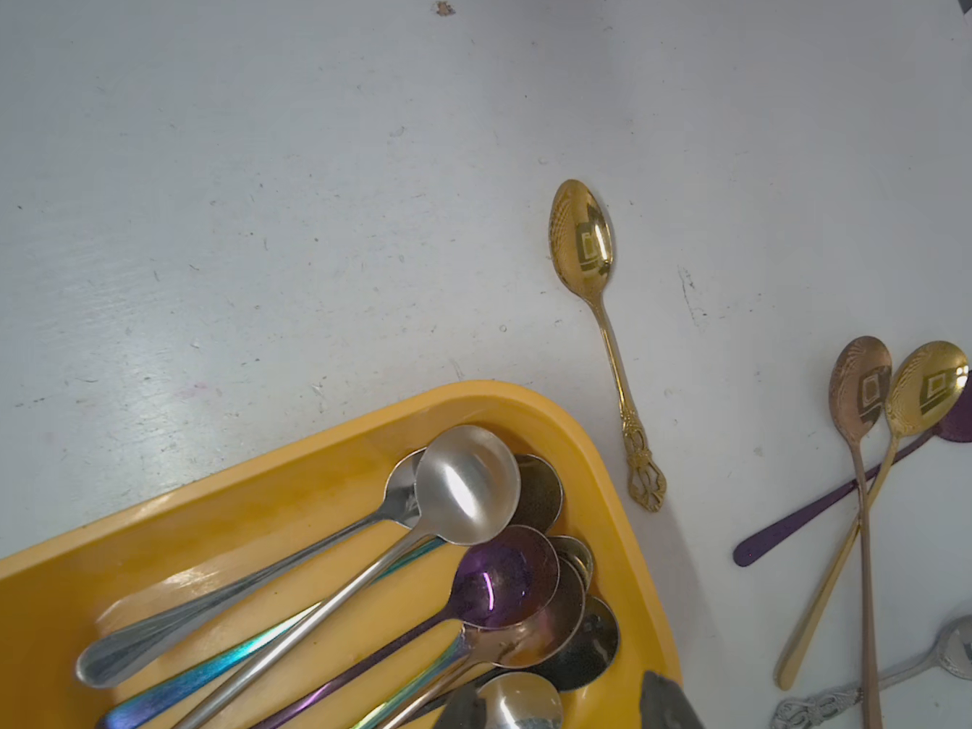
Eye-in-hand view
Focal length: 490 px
Picture a shutter sliding down over the image from the top. Which gets covered first: the round-bowled silver spoon at column 467, row 484 or the small silver spoon at column 521, row 714?
the round-bowled silver spoon
Reading the photo as a north-up map, which of the small silver spoon at column 521, row 714 or the purple-bowled spoon at column 499, row 578 would you reach first when walking in from its northern edge?
the purple-bowled spoon
